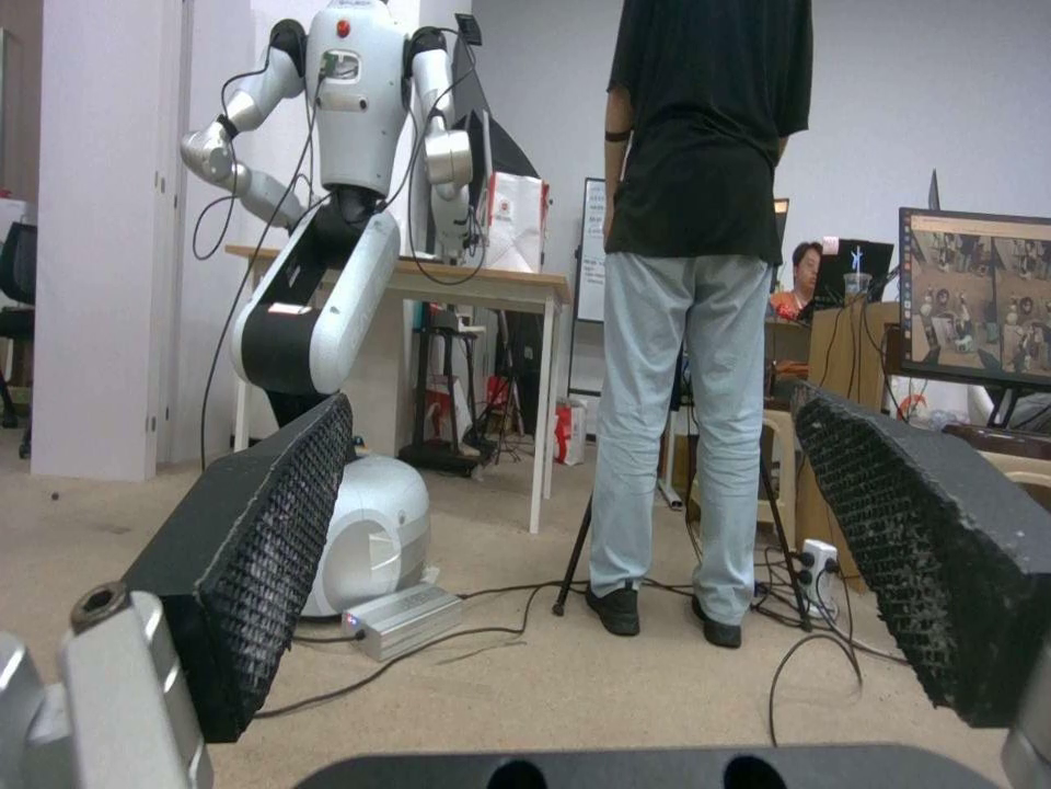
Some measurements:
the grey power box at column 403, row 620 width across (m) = 0.115
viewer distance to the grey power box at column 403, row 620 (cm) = 103.8
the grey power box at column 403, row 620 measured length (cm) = 21.9
